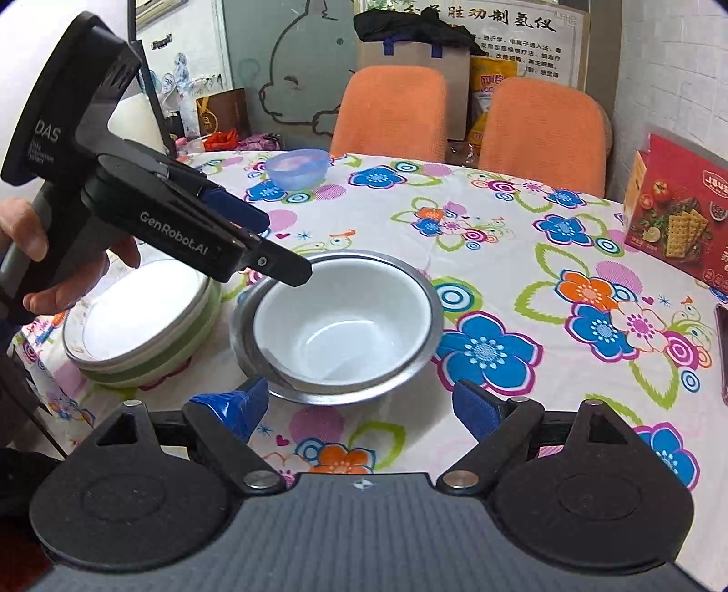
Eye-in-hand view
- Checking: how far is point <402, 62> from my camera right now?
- The camera is 1.048 metres from point <402, 62>.
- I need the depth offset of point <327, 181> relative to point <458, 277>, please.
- Around 0.191 metres deeper.
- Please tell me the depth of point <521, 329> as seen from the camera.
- It's about 0.270 metres away.
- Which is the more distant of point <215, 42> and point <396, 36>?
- The more distant is point <215, 42>.
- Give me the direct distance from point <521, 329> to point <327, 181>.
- Best guess: 0.378 metres.
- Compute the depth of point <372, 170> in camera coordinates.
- Roughly 0.545 metres.
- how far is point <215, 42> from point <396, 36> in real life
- About 1.221 metres.
